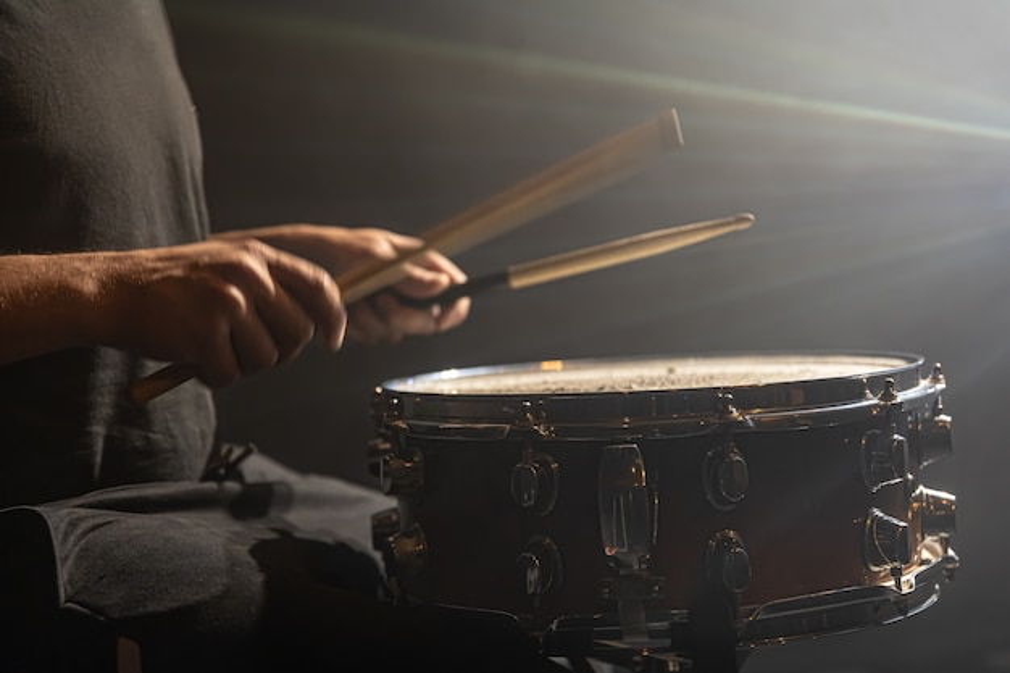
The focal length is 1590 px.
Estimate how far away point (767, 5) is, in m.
1.739
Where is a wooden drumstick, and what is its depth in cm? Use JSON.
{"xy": [492, 220], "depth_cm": 118.3}
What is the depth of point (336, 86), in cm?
176.4
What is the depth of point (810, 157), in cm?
175.4
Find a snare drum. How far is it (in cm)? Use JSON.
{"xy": [668, 489], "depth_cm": 100.8}
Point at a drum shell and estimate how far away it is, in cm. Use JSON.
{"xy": [770, 512], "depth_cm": 101.5}
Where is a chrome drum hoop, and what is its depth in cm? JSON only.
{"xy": [654, 401], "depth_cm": 100.1}
